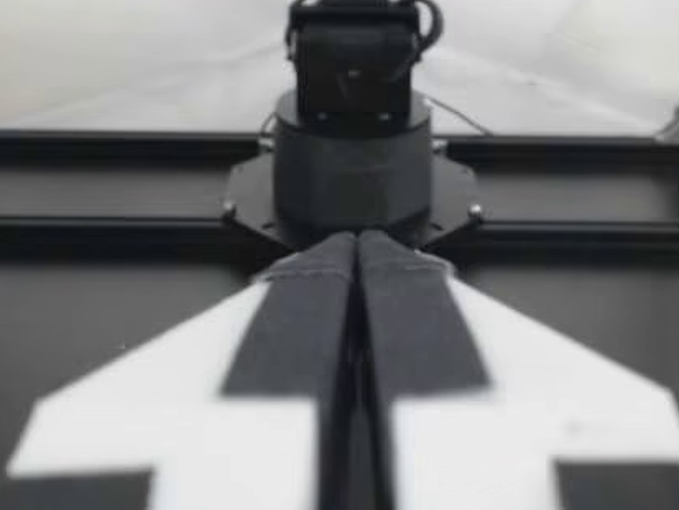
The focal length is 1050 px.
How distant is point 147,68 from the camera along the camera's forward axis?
3.253ft

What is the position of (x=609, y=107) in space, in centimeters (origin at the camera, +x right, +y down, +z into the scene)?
(25.4, -13.9, 97.7)

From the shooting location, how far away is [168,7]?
3.154ft

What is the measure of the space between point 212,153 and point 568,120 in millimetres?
339

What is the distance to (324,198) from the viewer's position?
744 millimetres

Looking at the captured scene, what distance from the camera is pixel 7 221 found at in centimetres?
76.6

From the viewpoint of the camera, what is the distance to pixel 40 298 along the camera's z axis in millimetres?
708

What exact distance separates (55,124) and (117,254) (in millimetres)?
277

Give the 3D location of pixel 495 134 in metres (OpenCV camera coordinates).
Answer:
(0.138, -0.107, 0.923)

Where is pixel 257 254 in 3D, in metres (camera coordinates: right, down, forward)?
(-0.059, -0.001, 0.755)

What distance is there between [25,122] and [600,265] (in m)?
0.551

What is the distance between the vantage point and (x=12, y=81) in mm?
963

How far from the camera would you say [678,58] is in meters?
0.925

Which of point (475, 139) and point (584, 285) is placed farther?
point (475, 139)

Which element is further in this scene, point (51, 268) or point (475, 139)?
point (475, 139)

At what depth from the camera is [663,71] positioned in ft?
3.071

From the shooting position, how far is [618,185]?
85.9 cm

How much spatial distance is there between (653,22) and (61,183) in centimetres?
53.3

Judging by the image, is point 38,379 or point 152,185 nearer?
point 38,379

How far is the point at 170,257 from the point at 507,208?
26.6cm

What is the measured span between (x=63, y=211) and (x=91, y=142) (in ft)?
0.347
